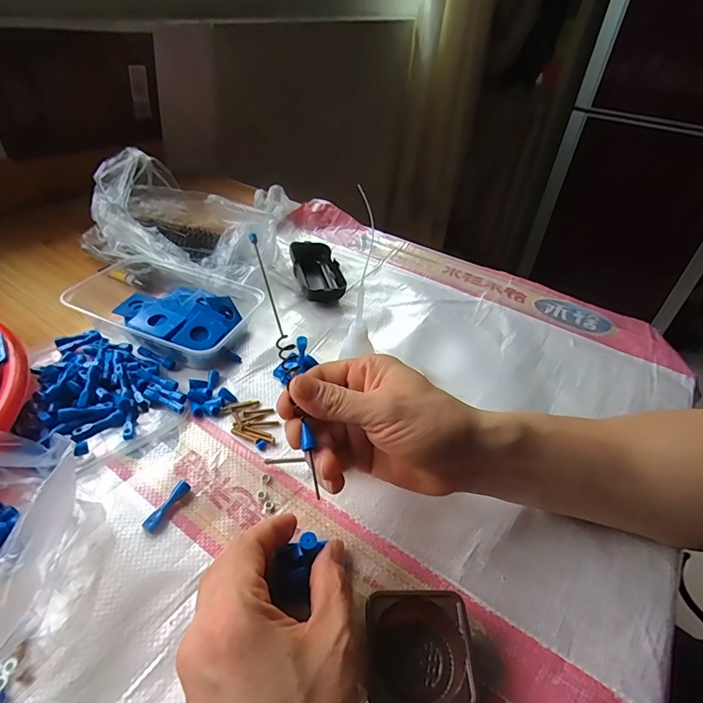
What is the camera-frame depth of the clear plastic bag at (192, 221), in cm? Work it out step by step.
Edges: (90, 199), (276, 233)
Physical size across the line of sight ≈ 23.0 cm
Apparent size = √((276 - 90)² + (233 - 199)²) = 189 px
Focal length ≈ 430 px
Distance from the camera = focal length · physical size / apparent size = 430 · 23.0 / 189 = 52.3 cm
